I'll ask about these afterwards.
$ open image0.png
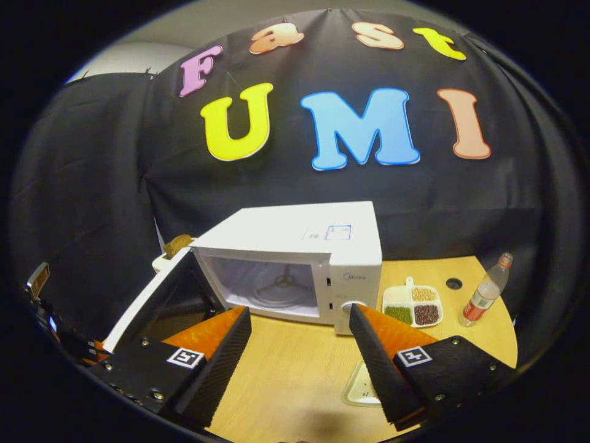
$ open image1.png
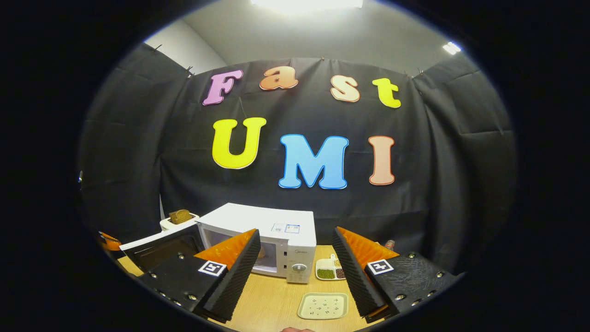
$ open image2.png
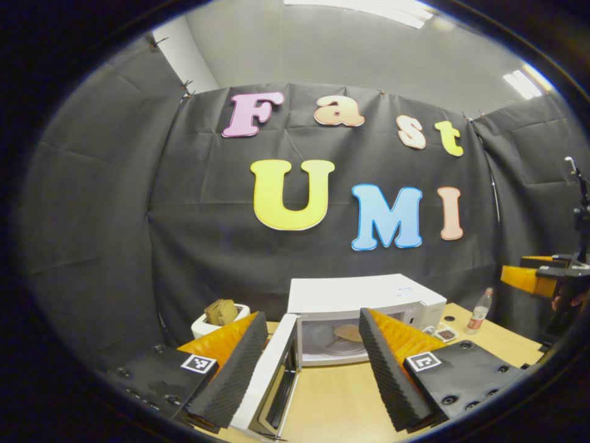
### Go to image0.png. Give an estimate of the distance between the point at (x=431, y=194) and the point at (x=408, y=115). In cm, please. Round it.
28 centimetres

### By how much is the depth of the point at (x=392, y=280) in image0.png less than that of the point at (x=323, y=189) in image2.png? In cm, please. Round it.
31 centimetres

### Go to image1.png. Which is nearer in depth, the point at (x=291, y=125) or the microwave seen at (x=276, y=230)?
the microwave seen at (x=276, y=230)

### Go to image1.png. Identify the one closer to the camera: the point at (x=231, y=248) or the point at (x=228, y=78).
the point at (x=231, y=248)

